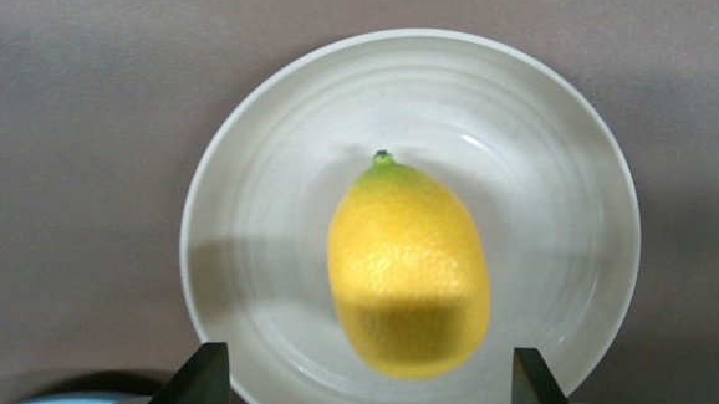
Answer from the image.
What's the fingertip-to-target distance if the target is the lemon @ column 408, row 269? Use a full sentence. The separation between the fingertips and the lemon @ column 408, row 269 measures 0.037 m.
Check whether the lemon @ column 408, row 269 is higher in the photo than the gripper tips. Yes.
